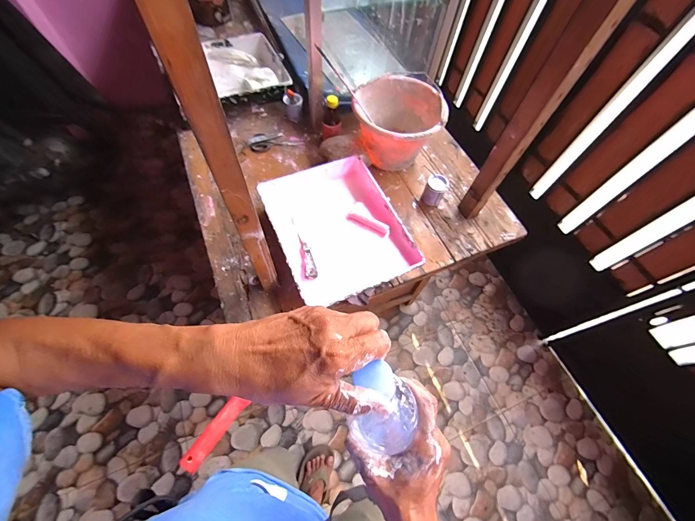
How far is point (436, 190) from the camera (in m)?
0.817
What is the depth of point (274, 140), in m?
0.928
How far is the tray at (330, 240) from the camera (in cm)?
74.8
